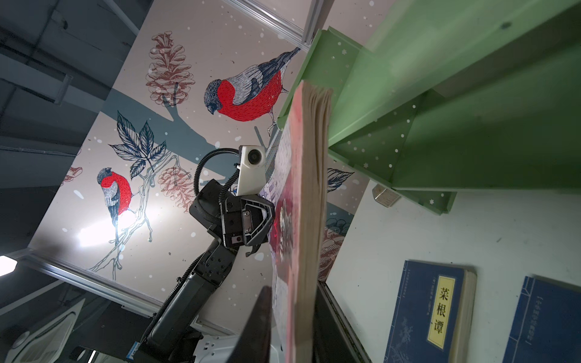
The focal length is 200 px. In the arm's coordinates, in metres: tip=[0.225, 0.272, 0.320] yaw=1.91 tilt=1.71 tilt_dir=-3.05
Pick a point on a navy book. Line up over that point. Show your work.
Navy book: pixel (432, 314)
Where the gripper would land: below the picture
Error right in the picture ≈ -0.049 m
Error up in the picture ≈ 0.189 m
Picture right, in the arm's axes = (cos(yaw), sin(yaw)) = (cos(1.91), sin(1.91)) = (-0.333, 0.943)
Picture up, in the arm's axes = (-sin(yaw), cos(yaw)) = (-0.943, -0.333)
Move = error right × picture right + error up × picture up = -0.049 × (-0.333, 0.943) + 0.189 × (-0.943, -0.333) = (-0.162, -0.109) m
New position = tip + move = (0.225, 0.272) + (-0.162, -0.109) = (0.063, 0.163) m
Distance to move = √((-0.162)² + (-0.109)²) = 0.195 m
Lined up before the move (within 0.02 m)? 0.195 ≥ 0.02, so no
